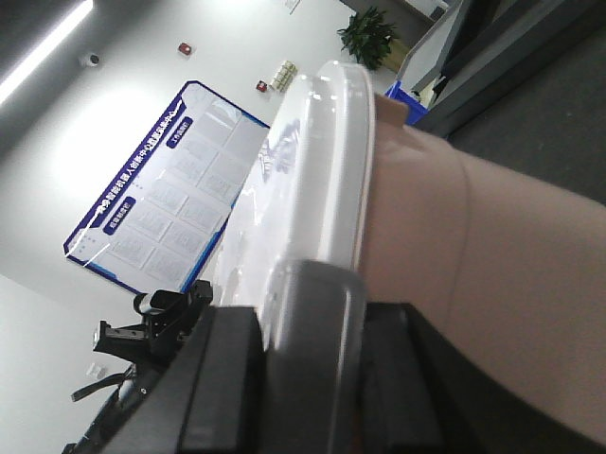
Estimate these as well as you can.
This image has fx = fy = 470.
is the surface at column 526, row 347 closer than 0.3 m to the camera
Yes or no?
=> Yes
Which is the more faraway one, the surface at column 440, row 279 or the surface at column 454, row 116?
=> surface at column 454, row 116
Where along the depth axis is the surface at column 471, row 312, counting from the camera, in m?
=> 0.145
